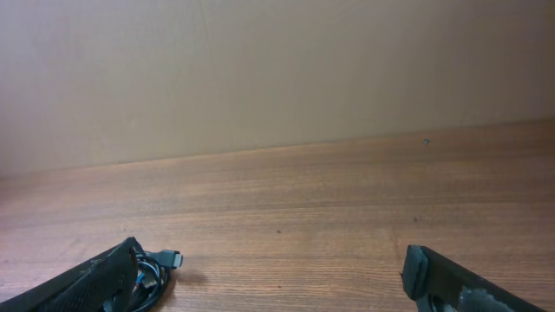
Range to pixel [245, 195]?
48.4 cm
Out of pixel [408, 141] and pixel [161, 140], which one is the farther away?
Pixel [161, 140]
How far off is pixel [421, 200] from whoever took this picture?
39.0 cm
By what amount is pixel [487, 50] deeper than pixel [416, 241]?
17.9 cm
I'd like the distance from the camera to pixel [291, 164].
55.6 cm
Report the point-to-point distance between pixel [421, 200] and pixel [408, 141].
19.5 cm
